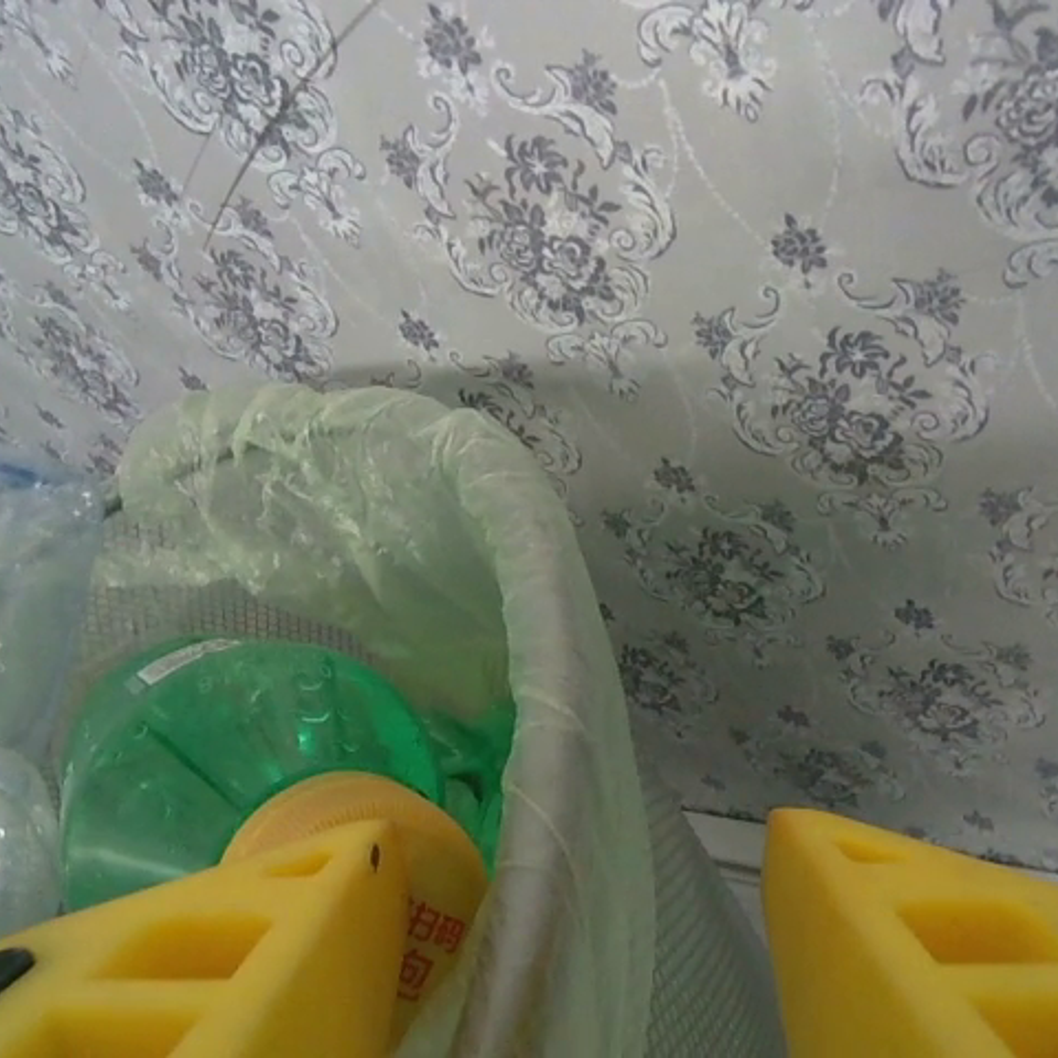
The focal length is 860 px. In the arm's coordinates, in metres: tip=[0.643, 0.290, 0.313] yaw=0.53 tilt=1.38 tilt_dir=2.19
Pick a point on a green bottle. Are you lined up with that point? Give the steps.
Green bottle: pixel (206, 726)
Going straight down, the gripper lands at: (595, 869)
Gap right in the picture ≈ -0.067 m
Gap up in the picture ≈ 0.042 m
Picture right, in the arm's axes = (cos(yaw), sin(yaw)) = (cos(0.53), sin(0.53)) = (0.863, 0.506)
Picture up, in the arm's axes = (-sin(yaw), cos(yaw)) = (-0.506, 0.863)
Move = gap right × picture right + gap up × picture up = -0.067 × (0.863, 0.506) + 0.042 × (-0.506, 0.863) = (-0.079, 0.002) m
Goal = tip + move = (0.643, 0.290) + (-0.079, 0.002) = (0.564, 0.292) m
Distance to move = √((-0.079)² + 0.002²) = 0.079 m
Lined up (within 0.02 m)? 0.079 ≥ 0.02, so no
